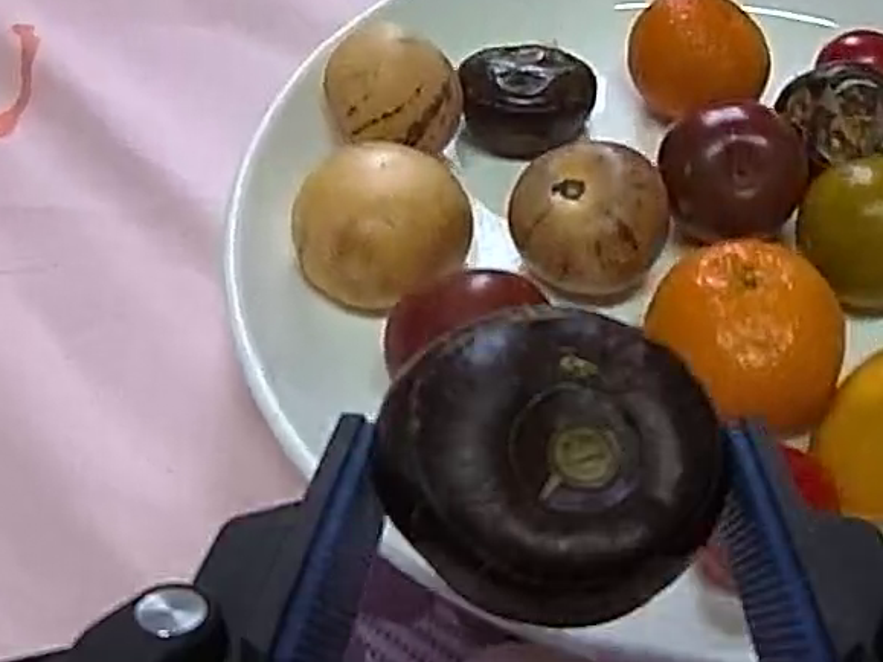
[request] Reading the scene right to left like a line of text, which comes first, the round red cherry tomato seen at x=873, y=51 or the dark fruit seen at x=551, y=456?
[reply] The round red cherry tomato
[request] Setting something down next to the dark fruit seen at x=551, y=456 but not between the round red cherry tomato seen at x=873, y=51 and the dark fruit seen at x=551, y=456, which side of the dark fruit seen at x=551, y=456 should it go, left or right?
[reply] Left
